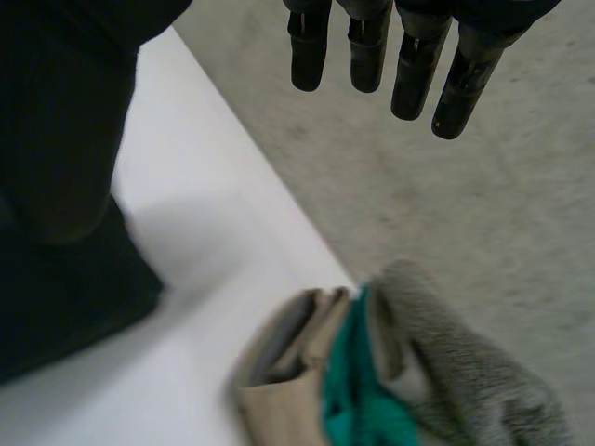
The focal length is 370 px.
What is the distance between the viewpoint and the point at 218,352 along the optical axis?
0.275m

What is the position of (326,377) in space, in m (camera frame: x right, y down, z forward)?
(0.022, 0.107, 0.247)

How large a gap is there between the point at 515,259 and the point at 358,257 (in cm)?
24.3

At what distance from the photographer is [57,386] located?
6.85 inches

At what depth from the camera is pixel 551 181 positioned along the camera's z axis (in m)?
0.528

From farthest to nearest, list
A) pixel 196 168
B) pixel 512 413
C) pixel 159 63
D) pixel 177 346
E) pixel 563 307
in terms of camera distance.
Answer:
pixel 563 307, pixel 159 63, pixel 196 168, pixel 177 346, pixel 512 413

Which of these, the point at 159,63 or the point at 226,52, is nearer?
the point at 159,63

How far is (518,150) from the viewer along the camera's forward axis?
1.738 ft

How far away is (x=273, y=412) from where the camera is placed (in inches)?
8.41

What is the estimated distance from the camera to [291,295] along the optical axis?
0.418m

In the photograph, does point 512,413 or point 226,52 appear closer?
point 512,413

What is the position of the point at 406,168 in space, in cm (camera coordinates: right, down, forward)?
(17.7, -8.1, 57.6)

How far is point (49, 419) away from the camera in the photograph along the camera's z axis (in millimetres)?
165

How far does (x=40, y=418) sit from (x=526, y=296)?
0.634m

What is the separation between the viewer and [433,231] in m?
0.588

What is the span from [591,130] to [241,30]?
1.765 ft

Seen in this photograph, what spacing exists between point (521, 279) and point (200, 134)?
52.7 cm

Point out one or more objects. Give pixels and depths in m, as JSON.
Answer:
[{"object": "shorts", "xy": [456, 362], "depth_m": 0.200}]
